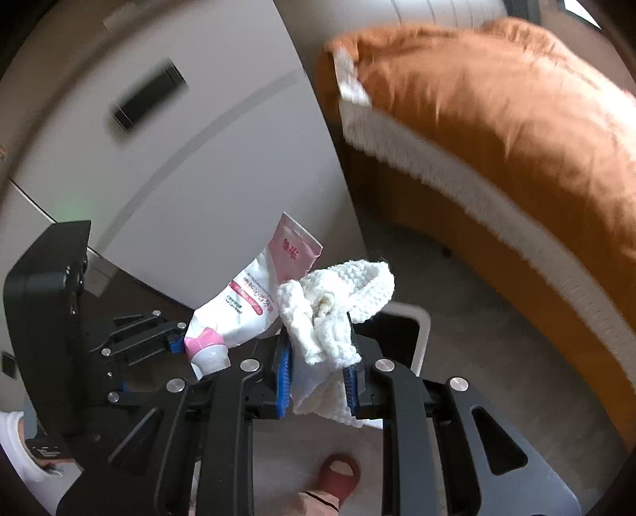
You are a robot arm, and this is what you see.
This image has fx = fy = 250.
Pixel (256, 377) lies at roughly 7cm from the camera.
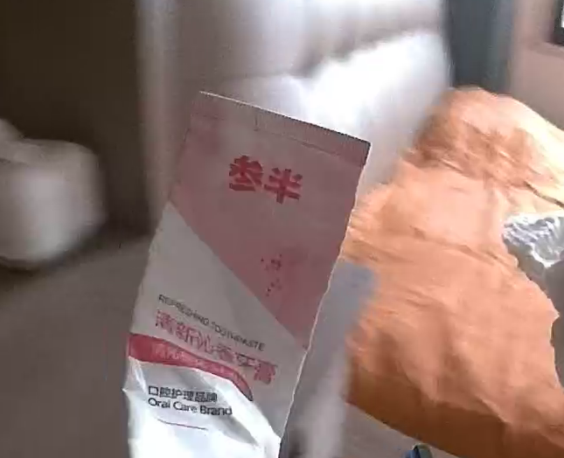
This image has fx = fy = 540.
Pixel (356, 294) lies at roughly 44cm from the camera.
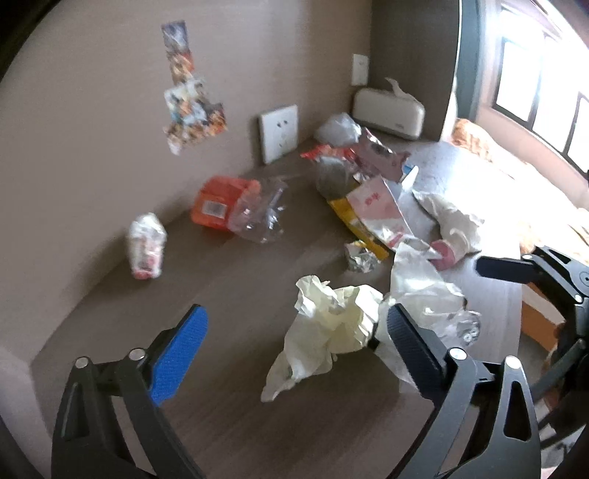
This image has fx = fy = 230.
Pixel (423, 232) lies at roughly 25cm from the camera.
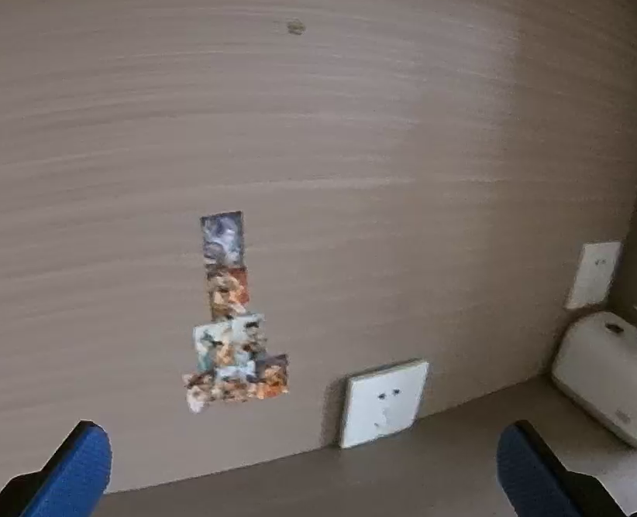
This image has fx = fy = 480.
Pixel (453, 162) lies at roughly 37cm from the camera.
